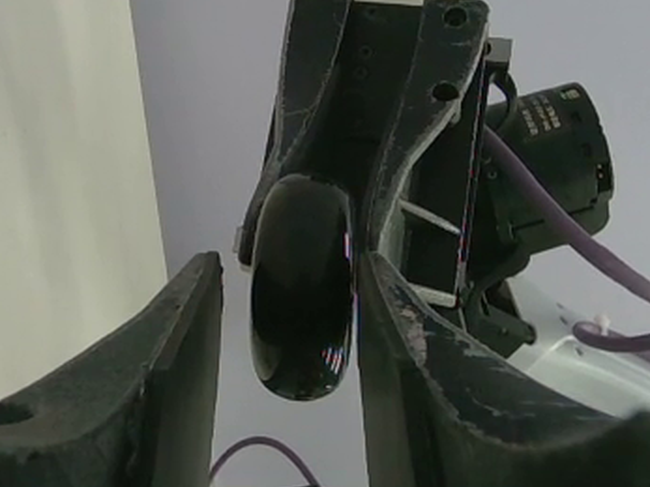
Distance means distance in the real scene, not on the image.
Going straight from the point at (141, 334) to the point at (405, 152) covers 11.7 cm.
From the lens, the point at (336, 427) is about 86.9 cm away.
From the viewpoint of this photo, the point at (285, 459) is 88.3 cm away.
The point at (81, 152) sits 49.5 cm from the camera.
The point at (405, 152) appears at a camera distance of 20.0 cm.
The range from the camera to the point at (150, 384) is 8.3 cm.
